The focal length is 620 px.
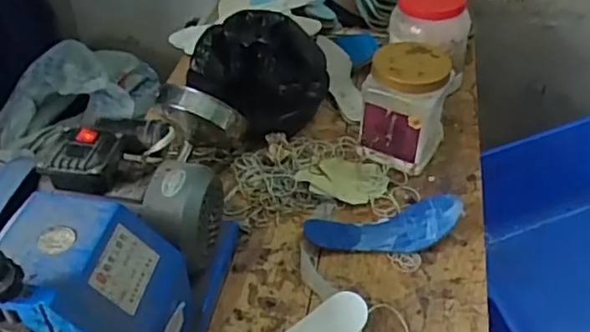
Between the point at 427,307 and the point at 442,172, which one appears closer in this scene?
the point at 427,307

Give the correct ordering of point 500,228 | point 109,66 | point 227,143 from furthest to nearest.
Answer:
point 109,66 > point 500,228 > point 227,143

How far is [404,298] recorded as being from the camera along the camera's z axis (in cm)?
81.6

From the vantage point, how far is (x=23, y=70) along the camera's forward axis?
1.69 metres

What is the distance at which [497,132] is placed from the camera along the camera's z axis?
1.64 m

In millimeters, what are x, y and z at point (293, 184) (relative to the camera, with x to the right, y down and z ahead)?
(-2, 30, 966)

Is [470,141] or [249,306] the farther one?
[470,141]

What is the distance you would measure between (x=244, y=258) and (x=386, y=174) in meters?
0.27

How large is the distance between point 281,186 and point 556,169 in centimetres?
63.8

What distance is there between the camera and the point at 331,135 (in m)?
1.08

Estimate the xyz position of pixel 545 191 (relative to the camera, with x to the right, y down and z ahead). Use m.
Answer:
(0.519, 0.053, 1.277)

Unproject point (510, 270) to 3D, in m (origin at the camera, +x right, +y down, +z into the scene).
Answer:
(0.453, 0.221, 1.296)

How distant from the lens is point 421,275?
0.85m

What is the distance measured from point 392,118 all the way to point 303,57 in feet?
0.80

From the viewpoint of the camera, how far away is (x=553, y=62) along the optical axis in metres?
1.55

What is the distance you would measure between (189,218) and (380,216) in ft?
1.06

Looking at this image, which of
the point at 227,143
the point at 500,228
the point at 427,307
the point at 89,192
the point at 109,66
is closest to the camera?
the point at 89,192

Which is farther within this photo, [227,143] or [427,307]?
[227,143]

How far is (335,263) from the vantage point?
86.0 centimetres

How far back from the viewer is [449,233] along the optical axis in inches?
34.50

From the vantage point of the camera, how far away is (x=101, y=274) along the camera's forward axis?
597 millimetres

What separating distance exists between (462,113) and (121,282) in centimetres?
73.3

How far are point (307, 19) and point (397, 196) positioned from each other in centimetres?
43.4
